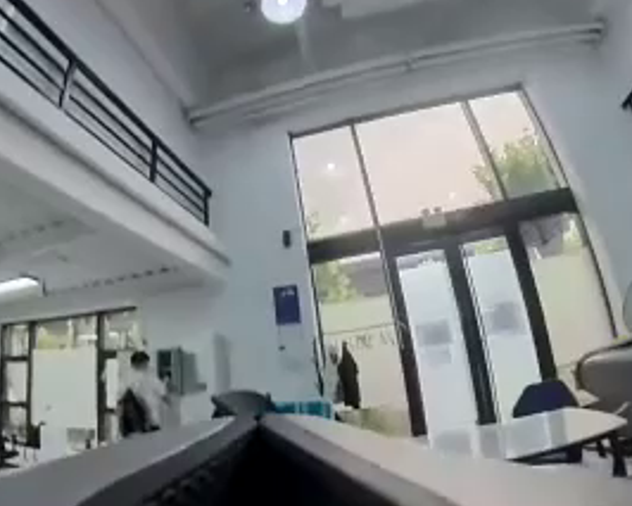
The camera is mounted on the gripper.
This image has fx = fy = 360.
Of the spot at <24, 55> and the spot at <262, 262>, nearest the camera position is the spot at <24, 55>.
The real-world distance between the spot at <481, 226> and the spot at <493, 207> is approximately 0.31 m.
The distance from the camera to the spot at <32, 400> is 4.72 m.
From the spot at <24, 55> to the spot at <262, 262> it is 3.41 m.
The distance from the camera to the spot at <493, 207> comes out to 4.51 m.
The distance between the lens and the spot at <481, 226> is 4.48 m.
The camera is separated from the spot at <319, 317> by 4.42 m.
